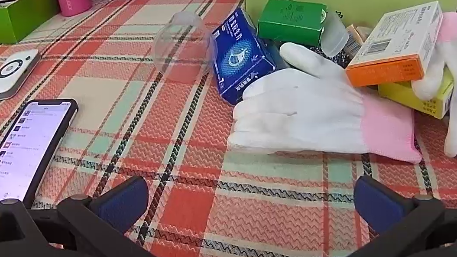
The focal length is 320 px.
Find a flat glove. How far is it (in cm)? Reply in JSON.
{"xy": [311, 115], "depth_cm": 23.4}
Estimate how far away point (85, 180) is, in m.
0.232
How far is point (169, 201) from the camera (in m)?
0.219
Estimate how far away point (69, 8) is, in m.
0.511
